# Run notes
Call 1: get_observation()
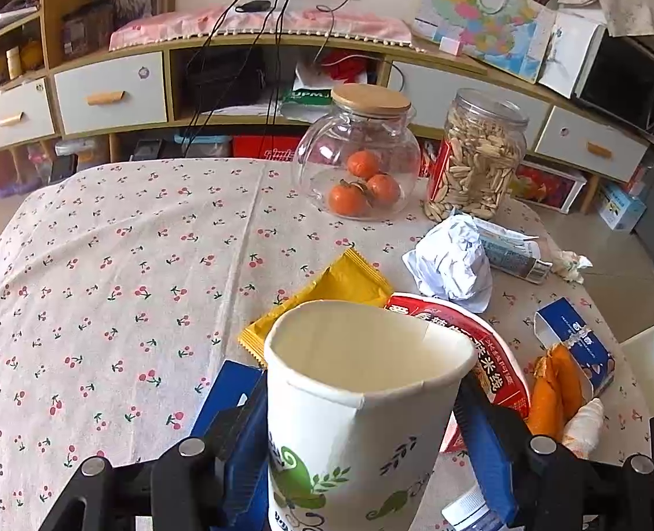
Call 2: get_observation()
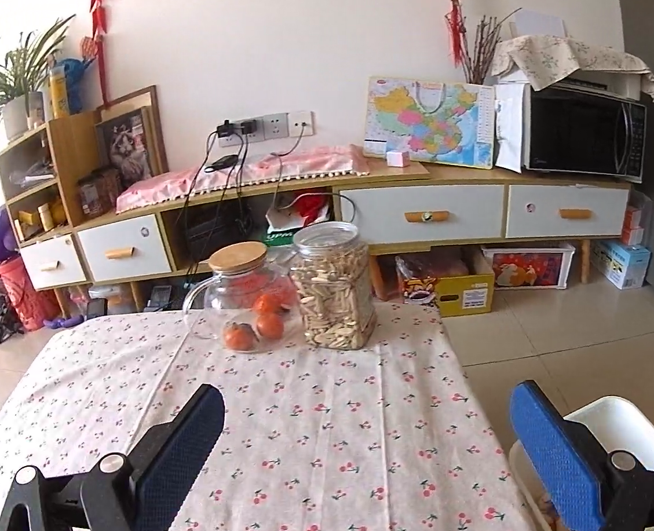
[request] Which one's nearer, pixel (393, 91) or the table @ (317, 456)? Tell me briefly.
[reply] The table @ (317, 456), I think.
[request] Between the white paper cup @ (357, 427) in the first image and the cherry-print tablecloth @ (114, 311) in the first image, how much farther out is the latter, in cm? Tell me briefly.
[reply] Roughly 20.9 cm.
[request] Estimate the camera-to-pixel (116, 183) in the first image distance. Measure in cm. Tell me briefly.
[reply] Depth: 40.6 cm.
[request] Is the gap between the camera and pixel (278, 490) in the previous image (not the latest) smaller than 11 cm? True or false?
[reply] true
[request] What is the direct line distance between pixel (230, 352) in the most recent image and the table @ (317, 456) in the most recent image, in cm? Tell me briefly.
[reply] I get 22.7 cm.
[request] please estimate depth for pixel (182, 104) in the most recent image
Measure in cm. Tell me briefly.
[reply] That's 113.8 cm.
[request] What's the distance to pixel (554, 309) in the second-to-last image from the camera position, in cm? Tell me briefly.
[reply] Roughly 29.6 cm.
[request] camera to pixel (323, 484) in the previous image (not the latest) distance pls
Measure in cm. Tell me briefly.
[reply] It's roughly 7.5 cm from the lens.
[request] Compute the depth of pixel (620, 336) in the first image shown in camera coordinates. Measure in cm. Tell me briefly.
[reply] Looks like 70.8 cm.
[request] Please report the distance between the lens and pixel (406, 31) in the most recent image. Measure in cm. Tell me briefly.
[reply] 98.0 cm.
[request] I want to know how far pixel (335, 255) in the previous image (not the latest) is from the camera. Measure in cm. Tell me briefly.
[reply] 35.0 cm, roughly.
